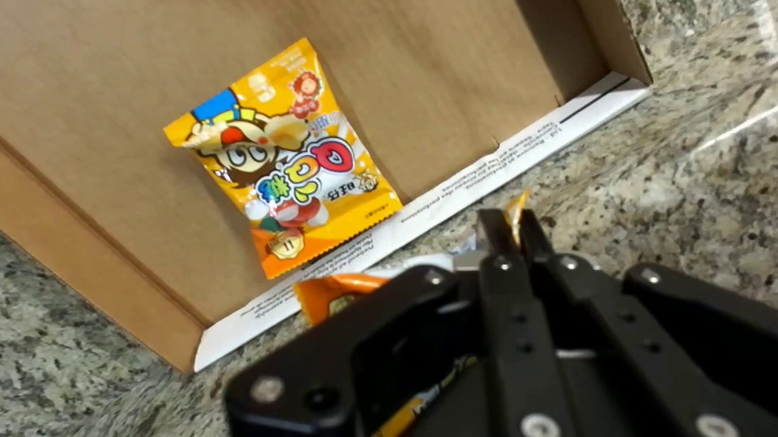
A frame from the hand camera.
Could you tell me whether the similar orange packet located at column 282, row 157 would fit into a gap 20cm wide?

yes

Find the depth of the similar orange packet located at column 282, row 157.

Depth: 11.3in.

